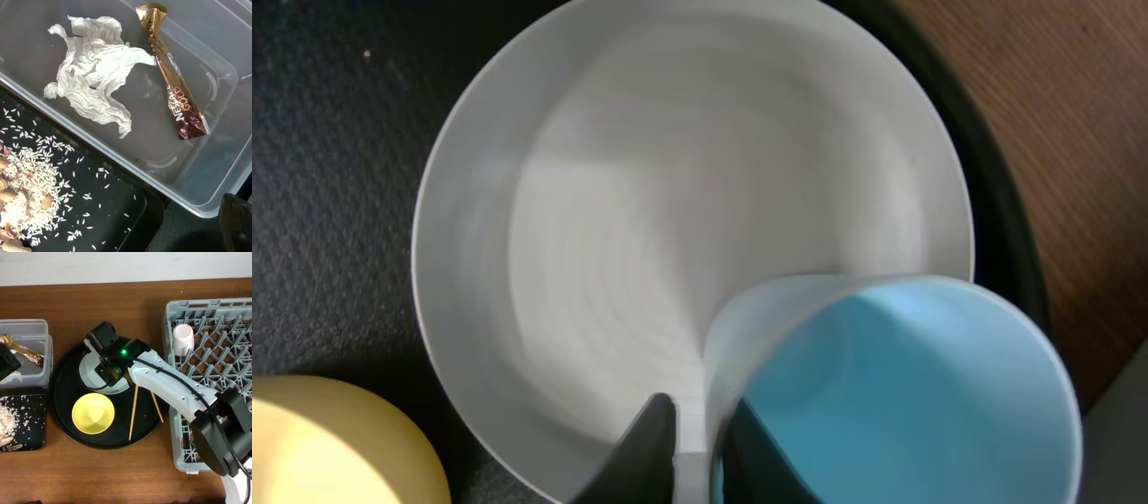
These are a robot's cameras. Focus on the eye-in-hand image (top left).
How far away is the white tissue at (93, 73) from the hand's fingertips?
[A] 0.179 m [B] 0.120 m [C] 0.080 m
[A] 0.179 m
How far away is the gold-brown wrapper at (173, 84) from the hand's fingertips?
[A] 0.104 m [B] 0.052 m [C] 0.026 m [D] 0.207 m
[D] 0.207 m
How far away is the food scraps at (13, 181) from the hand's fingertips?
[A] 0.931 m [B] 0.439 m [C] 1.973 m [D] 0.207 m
[D] 0.207 m
